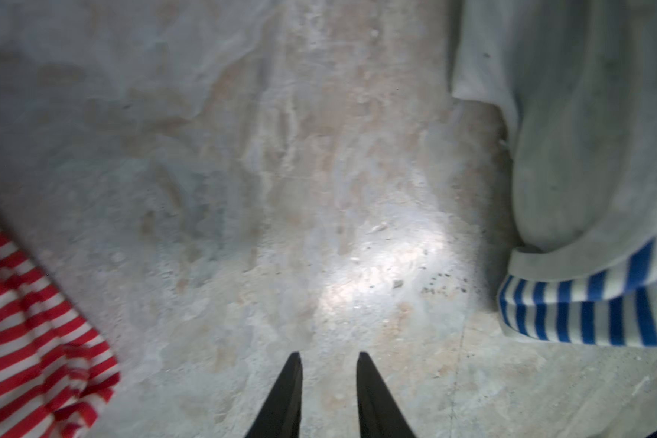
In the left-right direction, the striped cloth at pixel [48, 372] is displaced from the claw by 12.9 cm left.
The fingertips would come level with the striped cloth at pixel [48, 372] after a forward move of 1.3 cm.
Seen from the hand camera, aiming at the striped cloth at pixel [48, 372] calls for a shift down.
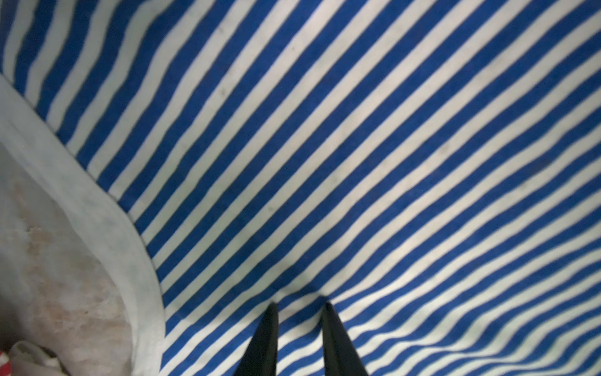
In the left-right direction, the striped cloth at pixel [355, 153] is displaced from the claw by 2.2 cm right.
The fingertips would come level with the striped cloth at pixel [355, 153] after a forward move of 1.3 cm.
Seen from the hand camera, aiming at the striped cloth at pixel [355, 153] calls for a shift up.
